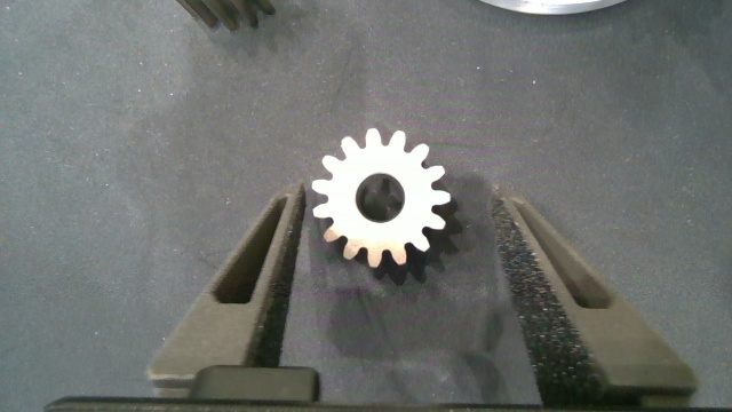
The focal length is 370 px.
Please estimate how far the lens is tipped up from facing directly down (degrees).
2
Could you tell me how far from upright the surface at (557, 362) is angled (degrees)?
5
